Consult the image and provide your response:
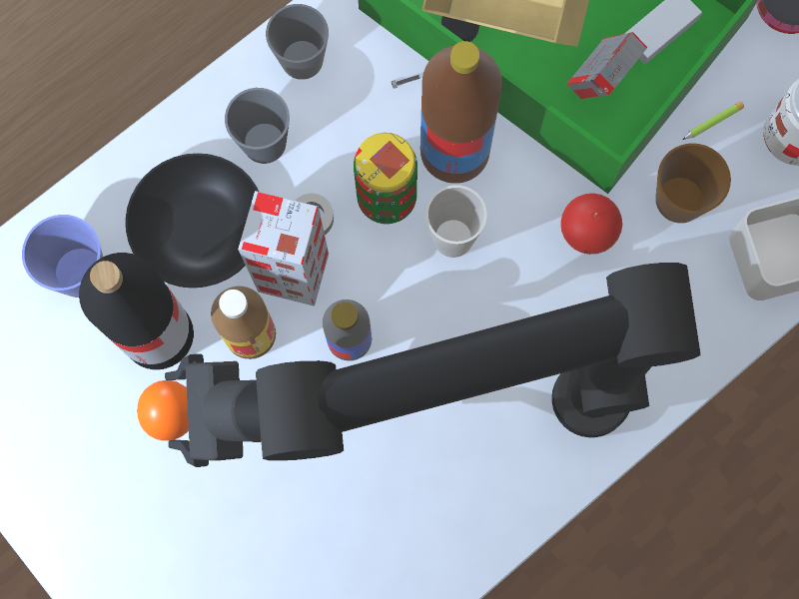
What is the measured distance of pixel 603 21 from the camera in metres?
1.807

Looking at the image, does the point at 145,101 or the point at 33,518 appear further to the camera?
the point at 145,101

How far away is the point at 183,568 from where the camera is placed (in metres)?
1.663

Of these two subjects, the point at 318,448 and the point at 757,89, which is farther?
the point at 757,89

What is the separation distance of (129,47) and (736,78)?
100.1 cm

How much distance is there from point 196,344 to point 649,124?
1.987ft

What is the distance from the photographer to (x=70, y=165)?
8.157 ft

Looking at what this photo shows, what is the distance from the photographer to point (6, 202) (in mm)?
2426

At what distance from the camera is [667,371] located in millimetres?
1712

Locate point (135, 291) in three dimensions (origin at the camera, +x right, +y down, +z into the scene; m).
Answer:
(-0.274, -0.009, 1.460)

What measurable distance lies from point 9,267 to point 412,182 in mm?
519

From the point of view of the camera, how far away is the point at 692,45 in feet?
5.904

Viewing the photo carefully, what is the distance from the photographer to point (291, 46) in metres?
1.801

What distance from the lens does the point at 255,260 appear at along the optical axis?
1.560 m

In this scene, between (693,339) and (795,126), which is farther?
(795,126)

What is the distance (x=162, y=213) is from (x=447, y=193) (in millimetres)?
363

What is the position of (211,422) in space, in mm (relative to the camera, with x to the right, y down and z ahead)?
(-176, 116, 1321)
